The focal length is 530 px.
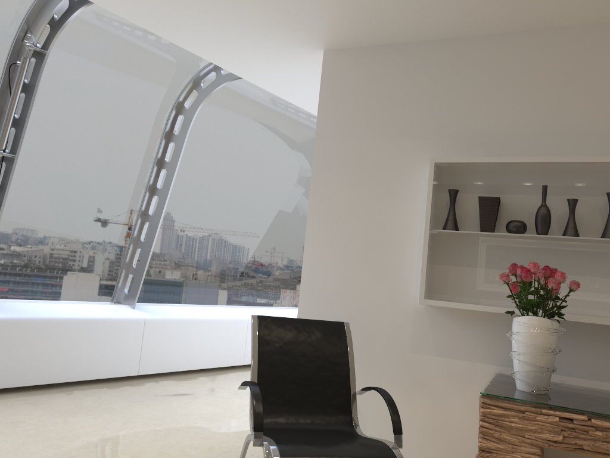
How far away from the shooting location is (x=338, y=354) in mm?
3168

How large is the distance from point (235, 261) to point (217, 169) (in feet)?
4.38

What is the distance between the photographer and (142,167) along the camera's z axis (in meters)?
5.50

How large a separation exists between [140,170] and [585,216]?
13.7 ft

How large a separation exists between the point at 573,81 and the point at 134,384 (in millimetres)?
4552

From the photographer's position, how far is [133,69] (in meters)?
4.99

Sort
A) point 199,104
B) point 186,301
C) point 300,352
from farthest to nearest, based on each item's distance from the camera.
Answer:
point 186,301, point 199,104, point 300,352

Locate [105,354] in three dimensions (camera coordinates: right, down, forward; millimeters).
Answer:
(-1925, 1211, 5102)

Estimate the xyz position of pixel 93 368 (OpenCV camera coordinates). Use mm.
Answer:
(-2004, 1322, 5000)

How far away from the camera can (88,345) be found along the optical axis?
4958mm

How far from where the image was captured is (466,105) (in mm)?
3455

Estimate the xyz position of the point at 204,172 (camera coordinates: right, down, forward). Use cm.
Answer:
(-117, -66, 611)

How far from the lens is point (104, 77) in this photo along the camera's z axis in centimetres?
488

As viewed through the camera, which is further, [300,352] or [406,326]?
[406,326]

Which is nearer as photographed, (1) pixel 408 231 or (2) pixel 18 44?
(1) pixel 408 231

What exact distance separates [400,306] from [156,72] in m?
3.35

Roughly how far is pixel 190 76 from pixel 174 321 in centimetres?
260

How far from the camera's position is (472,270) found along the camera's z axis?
3.15m

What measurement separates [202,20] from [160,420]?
2.99 meters

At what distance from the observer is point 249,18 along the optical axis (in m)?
3.57

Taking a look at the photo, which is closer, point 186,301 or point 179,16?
point 179,16

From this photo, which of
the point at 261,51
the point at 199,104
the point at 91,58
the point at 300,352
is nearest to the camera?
the point at 300,352

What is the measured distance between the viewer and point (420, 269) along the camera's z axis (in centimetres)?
345
